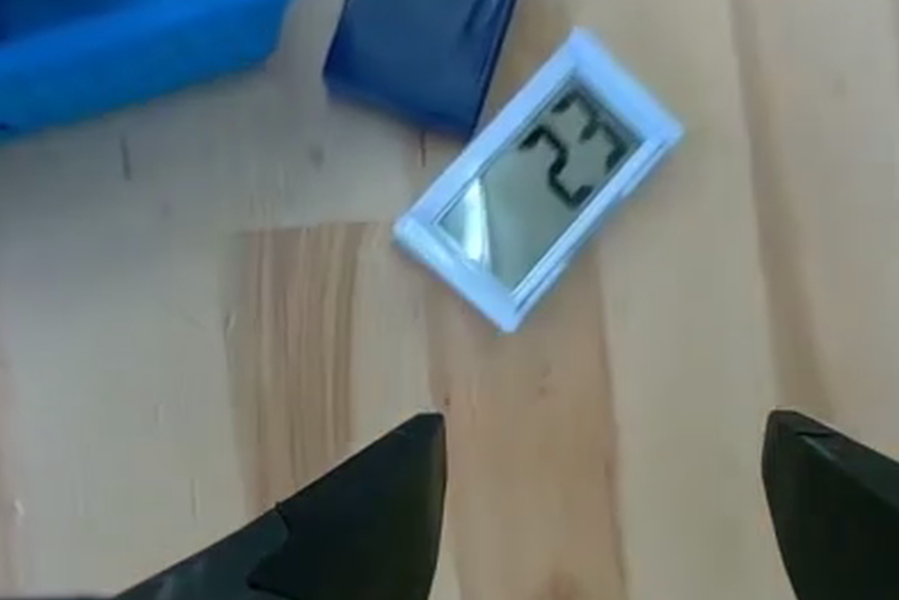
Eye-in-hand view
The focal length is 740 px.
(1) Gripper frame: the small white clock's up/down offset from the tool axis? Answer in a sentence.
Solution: Nudge it 2 cm up.
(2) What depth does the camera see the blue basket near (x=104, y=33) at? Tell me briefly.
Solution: Looks like 11 cm.
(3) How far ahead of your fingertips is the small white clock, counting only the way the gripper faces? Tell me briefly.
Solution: Something like 6 cm.
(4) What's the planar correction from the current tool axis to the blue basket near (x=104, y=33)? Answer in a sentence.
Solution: You'd move 7 cm left and 6 cm up.
